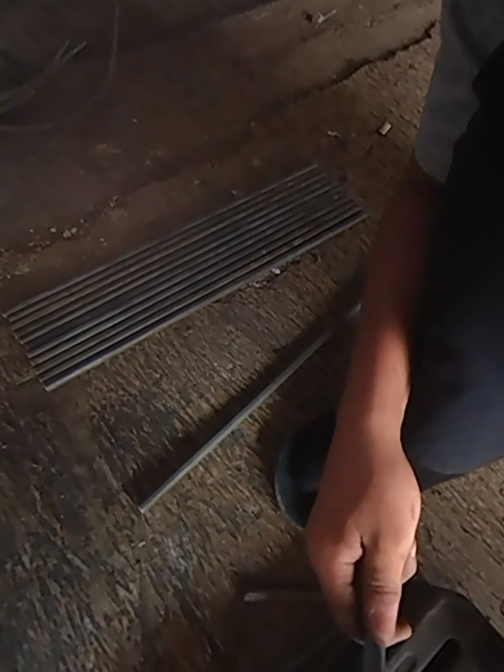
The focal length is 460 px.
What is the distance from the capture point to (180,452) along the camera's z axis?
502 mm

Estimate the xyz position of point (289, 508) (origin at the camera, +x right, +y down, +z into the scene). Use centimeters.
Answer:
(3.7, 16.9, 45.4)

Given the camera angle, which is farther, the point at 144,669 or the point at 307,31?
the point at 307,31

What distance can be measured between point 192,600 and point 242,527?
0.078 metres

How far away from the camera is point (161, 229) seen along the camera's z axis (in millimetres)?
648

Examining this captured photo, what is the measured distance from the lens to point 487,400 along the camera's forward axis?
0.907ft

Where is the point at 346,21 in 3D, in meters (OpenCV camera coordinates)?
(0.206, -0.684, 1.004)

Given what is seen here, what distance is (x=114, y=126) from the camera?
87.5cm

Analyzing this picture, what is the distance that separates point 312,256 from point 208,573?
1.359 ft

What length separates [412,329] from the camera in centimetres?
30.7

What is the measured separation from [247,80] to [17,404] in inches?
26.28

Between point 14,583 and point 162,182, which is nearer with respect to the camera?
point 14,583

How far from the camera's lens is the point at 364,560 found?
0.272 meters

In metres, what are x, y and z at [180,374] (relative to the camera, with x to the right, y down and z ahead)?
(-0.084, 0.046, 0.545)

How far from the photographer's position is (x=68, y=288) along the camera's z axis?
0.584 m

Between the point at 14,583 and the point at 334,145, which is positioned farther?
the point at 334,145

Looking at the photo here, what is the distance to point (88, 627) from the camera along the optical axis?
1.367 ft

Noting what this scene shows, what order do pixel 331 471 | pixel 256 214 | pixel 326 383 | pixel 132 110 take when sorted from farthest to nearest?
pixel 132 110
pixel 256 214
pixel 326 383
pixel 331 471

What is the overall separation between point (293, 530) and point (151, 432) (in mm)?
182

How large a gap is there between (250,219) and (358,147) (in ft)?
0.852

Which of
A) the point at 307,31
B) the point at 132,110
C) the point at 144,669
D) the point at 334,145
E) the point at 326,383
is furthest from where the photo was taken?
the point at 307,31

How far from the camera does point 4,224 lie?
0.678 meters

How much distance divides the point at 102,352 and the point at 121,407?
72mm
